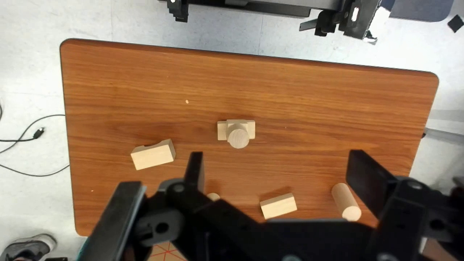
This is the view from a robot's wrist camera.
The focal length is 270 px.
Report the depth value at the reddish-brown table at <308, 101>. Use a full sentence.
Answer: The reddish-brown table at <308, 101> has a depth from the camera of 45.1 cm.
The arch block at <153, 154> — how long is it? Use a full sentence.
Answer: The object referred to as the arch block at <153, 154> is roughly 6.7 cm long.
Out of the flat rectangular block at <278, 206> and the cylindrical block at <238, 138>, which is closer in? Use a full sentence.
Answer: Of the two, the flat rectangular block at <278, 206> and the cylindrical block at <238, 138>, the one nearest the camera is the cylindrical block.
